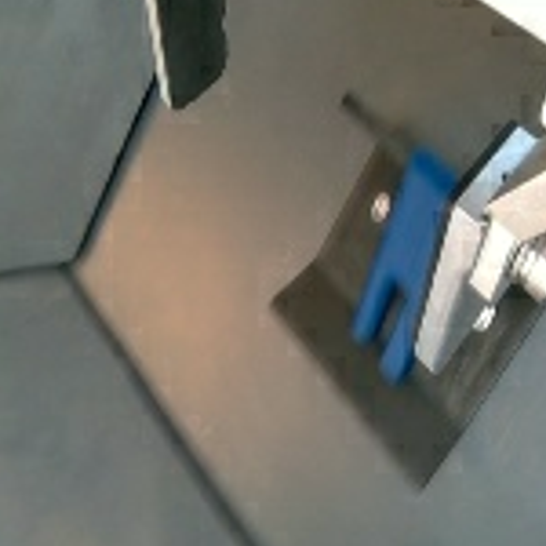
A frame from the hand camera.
1. Depth-wise, which is further back, the point at [132, 500] or the point at [438, 438]?
point at [132, 500]
2. the depth at the point at [394, 307]? Use centimetres. Just the number.
34.0
3. Give me the depth of the point at [9, 402]. Use centimetres. Just the number.
42.4
4. The point at [132, 500] from the point at [376, 161], distance? Use centimetres. Just the number.
24.0
5. How far off is the point at [376, 161] from whoever took this picture? Use centimetres. Just the number.
34.6
6. Report the depth value at the point at [343, 289]. Use centimetres. Just the number.
35.5
7. the depth at the point at [438, 471]? Use centimetres. Just the number.
33.3
